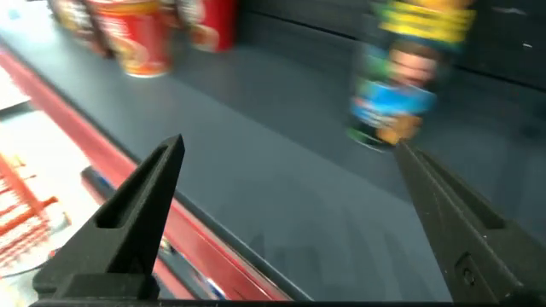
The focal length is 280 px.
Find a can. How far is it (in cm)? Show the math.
Pixel: (131, 24)
Endpoints: (109, 42), (166, 26)
Span in pixels = √((166 - 109)² + (42 - 26)²) = 59 px
True span ≈ 8.4 cm
Distance from the camera = focal length · true span / span in pixels = 280 · 8.4 / 59 = 39.9 cm
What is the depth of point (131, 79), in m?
0.42
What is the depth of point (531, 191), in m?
0.28
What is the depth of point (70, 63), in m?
0.46
